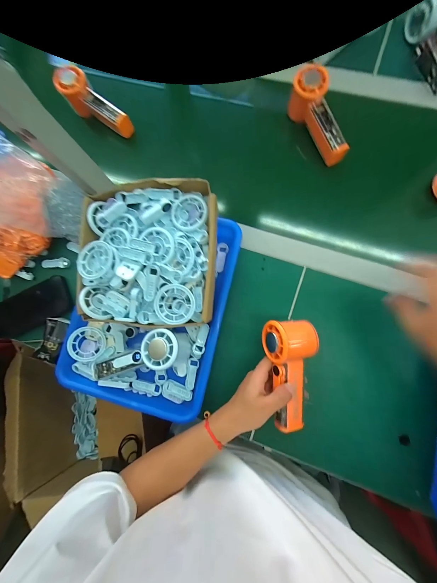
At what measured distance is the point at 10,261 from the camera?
396 millimetres

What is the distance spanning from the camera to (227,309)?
379 mm

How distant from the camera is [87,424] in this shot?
0.771m

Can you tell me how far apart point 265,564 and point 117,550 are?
0.125 m

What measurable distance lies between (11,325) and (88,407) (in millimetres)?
490

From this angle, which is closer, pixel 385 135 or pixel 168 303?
pixel 168 303

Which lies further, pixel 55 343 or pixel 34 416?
pixel 34 416

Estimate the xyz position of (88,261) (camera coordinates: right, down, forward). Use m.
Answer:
(-0.190, -0.044, 0.322)

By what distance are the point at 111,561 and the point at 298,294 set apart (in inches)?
14.49

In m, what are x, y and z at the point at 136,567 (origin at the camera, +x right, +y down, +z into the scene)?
(-0.063, 0.213, 0.170)

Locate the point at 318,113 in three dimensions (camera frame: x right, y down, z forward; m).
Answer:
(0.167, -0.297, 0.368)

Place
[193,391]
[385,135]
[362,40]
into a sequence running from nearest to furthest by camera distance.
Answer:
1. [193,391]
2. [362,40]
3. [385,135]

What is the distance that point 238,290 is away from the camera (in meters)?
0.381

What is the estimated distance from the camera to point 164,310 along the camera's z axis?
1.044 feet

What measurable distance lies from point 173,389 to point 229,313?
0.513 ft

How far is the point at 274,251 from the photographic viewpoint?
15.14 inches

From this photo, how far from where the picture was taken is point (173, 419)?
1.144 feet

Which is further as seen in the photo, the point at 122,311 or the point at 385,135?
the point at 385,135

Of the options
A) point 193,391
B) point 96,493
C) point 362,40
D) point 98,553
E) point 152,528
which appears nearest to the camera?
point 98,553

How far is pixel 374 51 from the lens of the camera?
15.95 inches

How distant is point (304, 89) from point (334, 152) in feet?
0.363

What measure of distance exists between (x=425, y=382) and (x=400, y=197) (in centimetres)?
73.4

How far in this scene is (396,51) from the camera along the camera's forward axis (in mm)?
403
